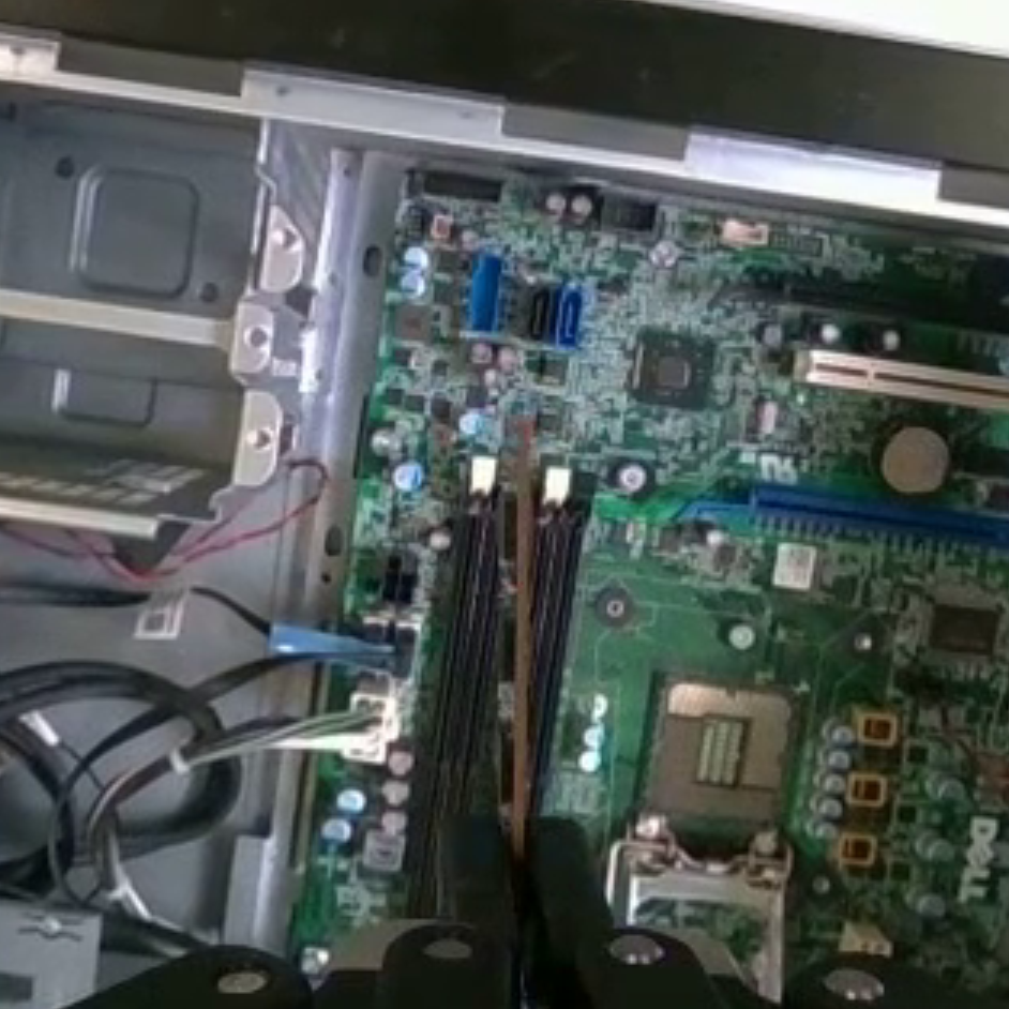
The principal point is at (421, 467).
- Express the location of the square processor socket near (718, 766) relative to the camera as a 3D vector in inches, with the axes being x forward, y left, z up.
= [14.9, -3.5, -3.5]
